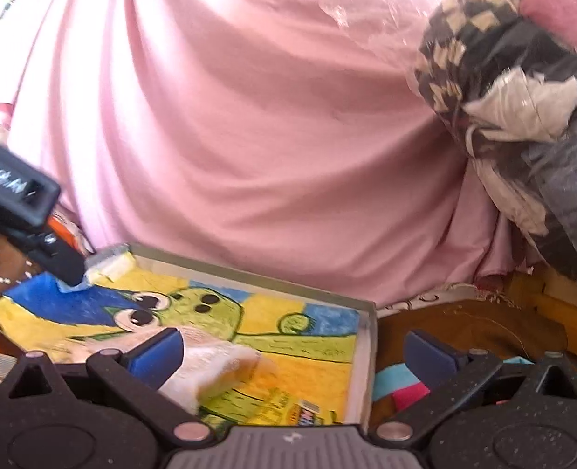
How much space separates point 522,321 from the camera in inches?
11.31

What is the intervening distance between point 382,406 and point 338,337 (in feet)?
0.427

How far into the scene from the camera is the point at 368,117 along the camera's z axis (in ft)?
1.602

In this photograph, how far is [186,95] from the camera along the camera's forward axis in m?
0.477

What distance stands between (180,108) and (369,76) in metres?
0.284

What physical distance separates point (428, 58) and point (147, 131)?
1.299ft

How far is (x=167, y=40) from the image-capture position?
476 mm

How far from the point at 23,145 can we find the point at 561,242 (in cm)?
77.6

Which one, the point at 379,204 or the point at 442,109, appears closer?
the point at 442,109

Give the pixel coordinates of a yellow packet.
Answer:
(290, 409)

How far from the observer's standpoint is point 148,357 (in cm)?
9.7

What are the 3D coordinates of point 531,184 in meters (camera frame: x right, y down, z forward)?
(0.247, -0.054, 0.289)

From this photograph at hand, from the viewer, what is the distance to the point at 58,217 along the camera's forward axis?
0.424m

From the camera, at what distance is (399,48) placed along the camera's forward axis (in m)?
0.373

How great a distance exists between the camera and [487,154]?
1.100 ft

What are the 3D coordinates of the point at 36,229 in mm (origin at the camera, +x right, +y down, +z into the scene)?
(-87, -3, 97)

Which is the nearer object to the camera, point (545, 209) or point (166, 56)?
point (545, 209)
